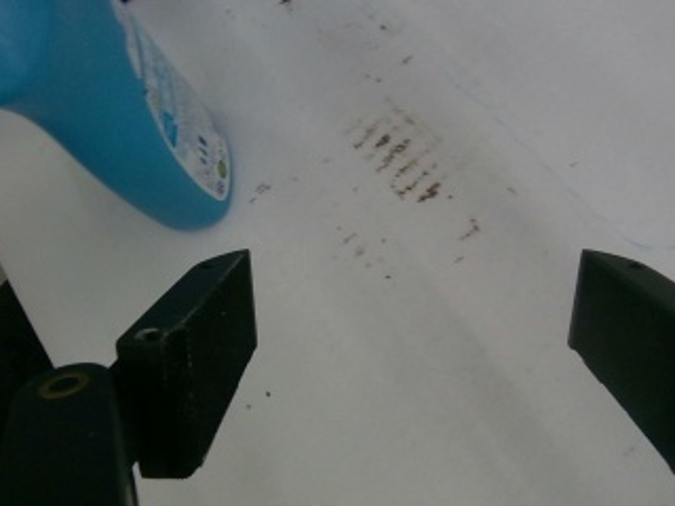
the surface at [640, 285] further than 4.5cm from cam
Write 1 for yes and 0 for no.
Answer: 1
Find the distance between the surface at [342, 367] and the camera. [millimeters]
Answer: 249mm
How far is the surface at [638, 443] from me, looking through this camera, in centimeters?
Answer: 21cm
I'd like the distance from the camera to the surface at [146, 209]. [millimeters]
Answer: 248mm
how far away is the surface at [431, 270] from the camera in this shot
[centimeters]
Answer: 25cm
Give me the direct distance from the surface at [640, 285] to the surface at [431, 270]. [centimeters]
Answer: 18cm
